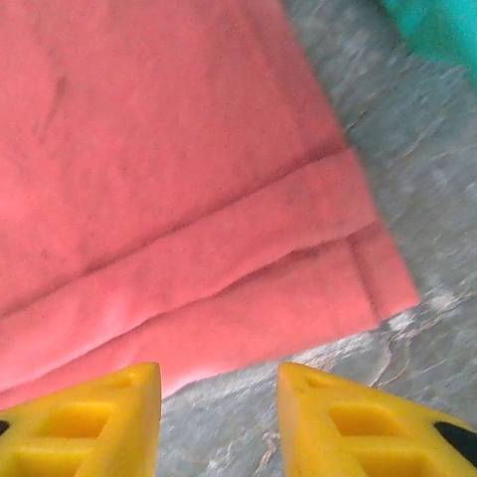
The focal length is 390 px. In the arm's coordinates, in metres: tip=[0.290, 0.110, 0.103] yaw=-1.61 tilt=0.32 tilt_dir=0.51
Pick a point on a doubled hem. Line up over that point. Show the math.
Doubled hem: pixel (222, 248)
Where the gripper would land: (252, 276)
Offset right in the picture ≈ -0.015 m
Offset up in the picture ≈ 0.013 m
Picture right, in the arm's axes = (cos(yaw), sin(yaw)) = (cos(-1.61), sin(-1.61)) = (-0.039, -0.999)
Picture up, in the arm's axes = (-sin(yaw), cos(yaw)) = (0.999, -0.039)
Move = offset right × picture right + offset up × picture up = -0.015 × (-0.039, -0.999) + 0.013 × (0.999, -0.039) = (0.014, 0.014) m
New position = tip + move = (0.290, 0.110) + (0.014, 0.014) = (0.304, 0.124) m
Length of the move = √(0.014² + 0.014²) = 0.01980 m
Lined up before the move (within 0.02 m)? 0.01980 < 0.02, so yes
